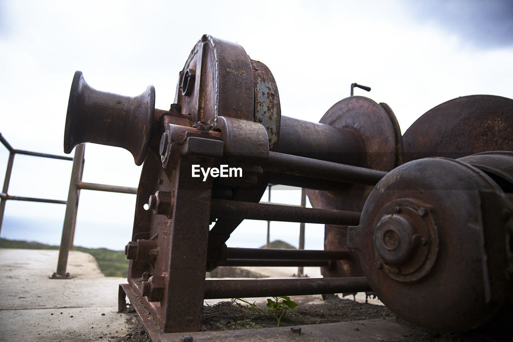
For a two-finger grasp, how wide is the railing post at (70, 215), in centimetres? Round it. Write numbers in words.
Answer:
six centimetres
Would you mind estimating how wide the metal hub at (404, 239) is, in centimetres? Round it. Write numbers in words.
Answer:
twenty-one centimetres
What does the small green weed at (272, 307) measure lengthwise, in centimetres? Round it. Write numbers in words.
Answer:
twenty-six centimetres
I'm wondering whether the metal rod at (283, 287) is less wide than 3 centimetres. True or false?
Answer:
false
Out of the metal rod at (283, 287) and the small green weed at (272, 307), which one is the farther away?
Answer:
the small green weed
